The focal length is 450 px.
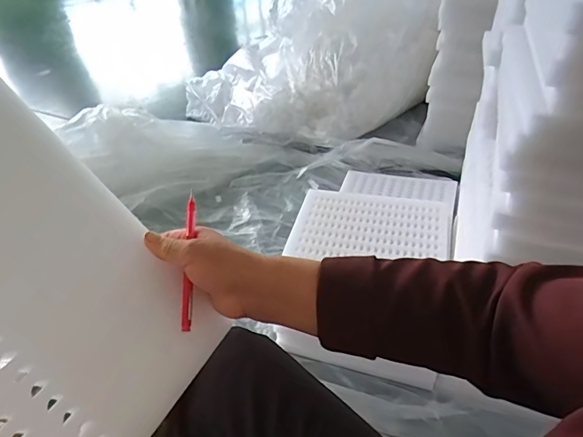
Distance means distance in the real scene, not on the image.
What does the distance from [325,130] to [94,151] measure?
814 millimetres

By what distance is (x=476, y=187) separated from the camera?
0.90 meters

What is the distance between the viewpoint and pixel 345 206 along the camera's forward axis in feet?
3.49

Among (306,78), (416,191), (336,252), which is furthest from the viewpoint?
(306,78)

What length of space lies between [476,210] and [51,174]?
0.74 metres

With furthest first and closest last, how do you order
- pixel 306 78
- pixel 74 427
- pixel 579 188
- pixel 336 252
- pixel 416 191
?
1. pixel 306 78
2. pixel 416 191
3. pixel 336 252
4. pixel 579 188
5. pixel 74 427

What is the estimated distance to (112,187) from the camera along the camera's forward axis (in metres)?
1.51

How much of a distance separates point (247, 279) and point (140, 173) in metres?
1.27

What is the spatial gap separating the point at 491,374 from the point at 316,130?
4.585 ft

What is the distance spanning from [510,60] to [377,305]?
0.62m

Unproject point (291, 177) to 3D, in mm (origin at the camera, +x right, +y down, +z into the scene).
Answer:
(-1, -143, 1548)

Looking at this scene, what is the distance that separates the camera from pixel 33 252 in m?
0.36

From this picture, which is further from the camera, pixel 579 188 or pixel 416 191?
pixel 416 191

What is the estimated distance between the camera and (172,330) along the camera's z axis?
1.311ft

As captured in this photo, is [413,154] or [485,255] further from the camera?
[413,154]

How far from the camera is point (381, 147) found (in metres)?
1.52

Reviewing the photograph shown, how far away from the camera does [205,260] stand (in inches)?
15.10

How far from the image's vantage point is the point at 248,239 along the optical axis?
4.273 ft

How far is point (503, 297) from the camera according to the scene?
0.34 m

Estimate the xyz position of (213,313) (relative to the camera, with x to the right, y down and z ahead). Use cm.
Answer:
(-7.5, 9.1, 42.7)

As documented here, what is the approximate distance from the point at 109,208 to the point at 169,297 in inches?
3.86

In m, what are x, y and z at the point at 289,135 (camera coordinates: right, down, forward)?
(-0.008, -0.312, 1.676)

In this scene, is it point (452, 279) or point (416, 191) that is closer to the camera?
point (452, 279)
